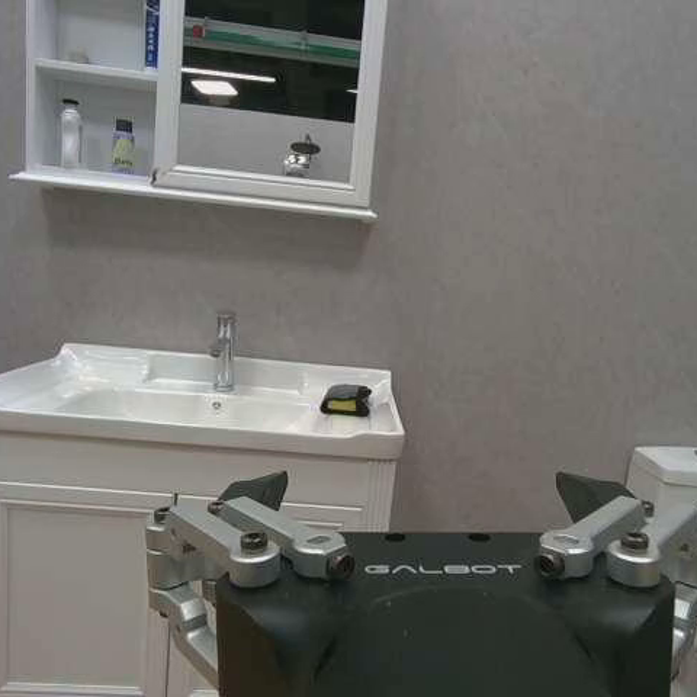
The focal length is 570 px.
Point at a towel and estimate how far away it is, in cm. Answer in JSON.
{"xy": [346, 398], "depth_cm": 122.3}
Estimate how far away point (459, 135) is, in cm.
137.2
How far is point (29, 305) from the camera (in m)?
1.360
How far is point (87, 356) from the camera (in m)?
1.351
